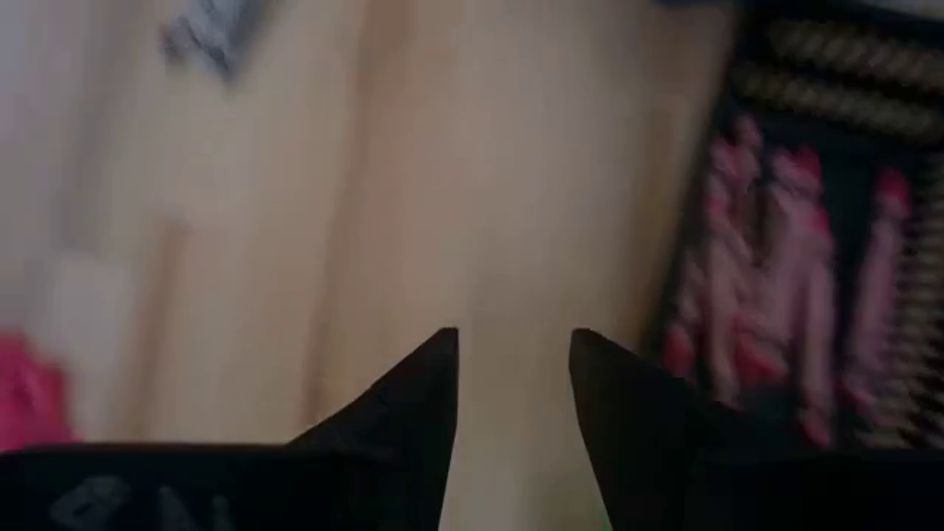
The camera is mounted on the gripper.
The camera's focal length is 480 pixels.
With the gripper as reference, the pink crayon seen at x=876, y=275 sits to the right.
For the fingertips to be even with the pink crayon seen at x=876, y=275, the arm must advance 7.6 cm.
